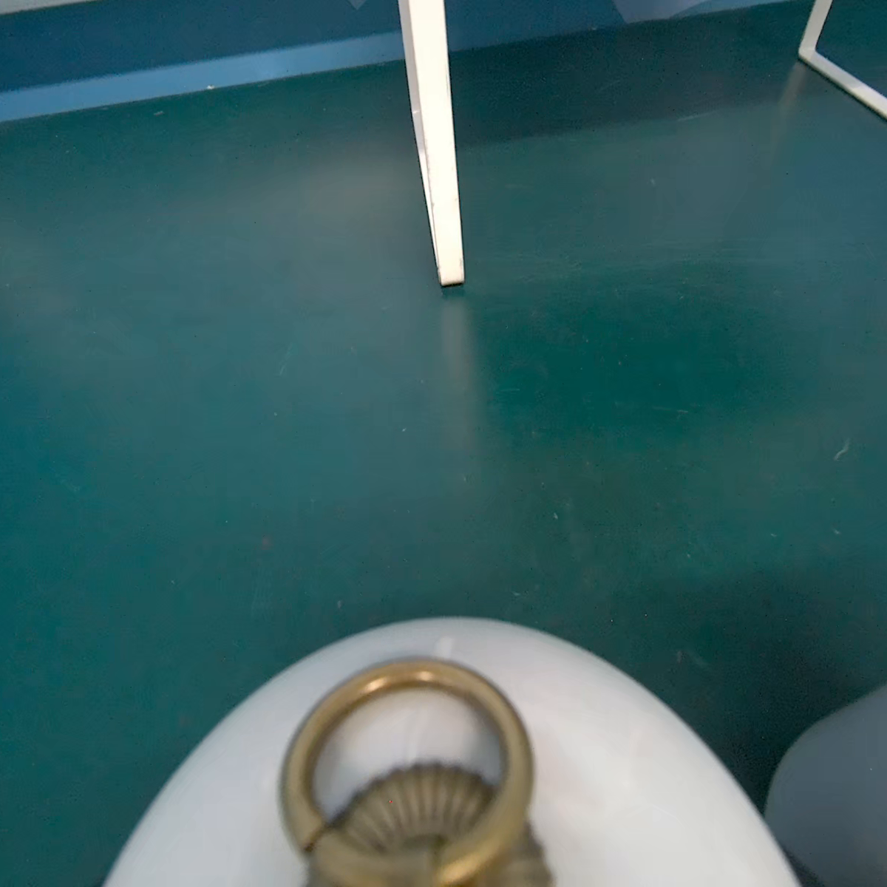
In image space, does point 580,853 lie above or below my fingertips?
Below.
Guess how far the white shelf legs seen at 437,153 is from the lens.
~7.8 inches.
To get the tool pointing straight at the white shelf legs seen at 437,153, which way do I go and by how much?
Left by 0.3 inches; up by 4.3 inches.
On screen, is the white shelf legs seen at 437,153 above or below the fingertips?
Above.
